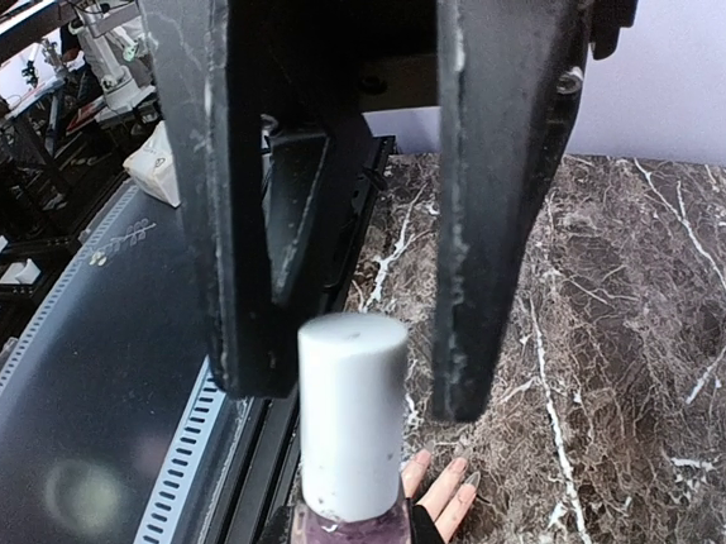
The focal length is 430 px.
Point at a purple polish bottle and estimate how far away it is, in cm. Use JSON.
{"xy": [350, 534], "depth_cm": 6.3}
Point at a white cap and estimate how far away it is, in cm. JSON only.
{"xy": [353, 354], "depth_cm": 5.5}
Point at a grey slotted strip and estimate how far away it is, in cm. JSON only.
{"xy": [171, 492], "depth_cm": 33.2}
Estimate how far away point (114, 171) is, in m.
2.825
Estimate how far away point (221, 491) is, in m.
0.326
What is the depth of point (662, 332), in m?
0.325
